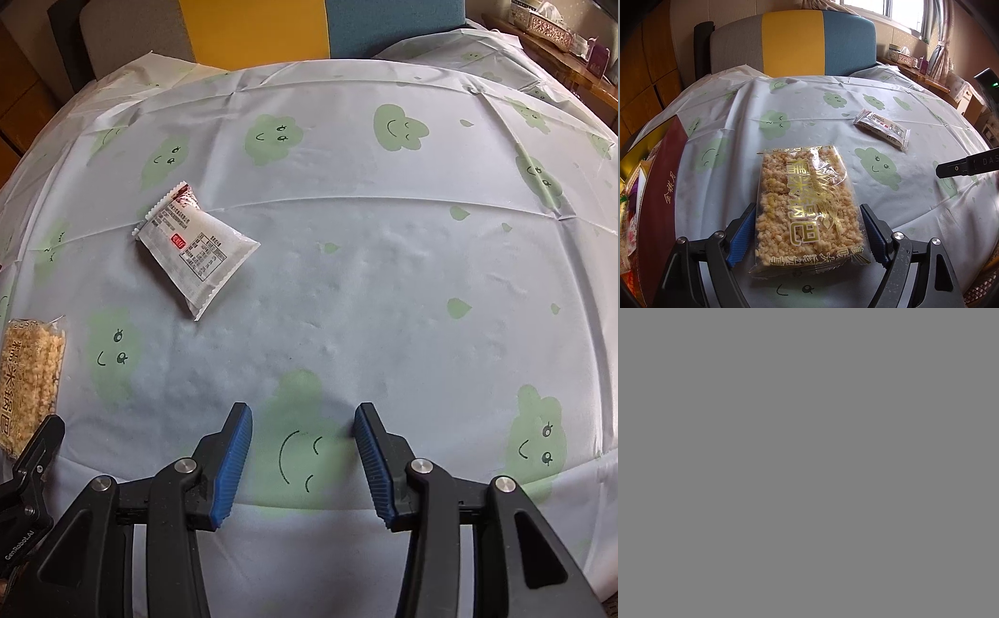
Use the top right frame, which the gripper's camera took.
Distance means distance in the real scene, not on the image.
[INFO] spatial distance the spot at pixel <924, 168> to the spot at pixel <737, 161>: 24.2 centimeters
[INFO] spatial distance the spot at pixel <865, 266> to the spot at pixel <760, 75>: 85.4 centimeters
[INFO] spatial distance the spot at pixel <692, 219> to the spot at pixel <739, 211>: 5.9 centimeters
[INFO] depth to the spot at pixel <924, 168>: 15.5 centimeters
[INFO] depth at the spot at pixel <760, 75>: 64.8 centimeters
[INFO] camera range to the spot at pixel <692, 219>: 10.4 centimeters
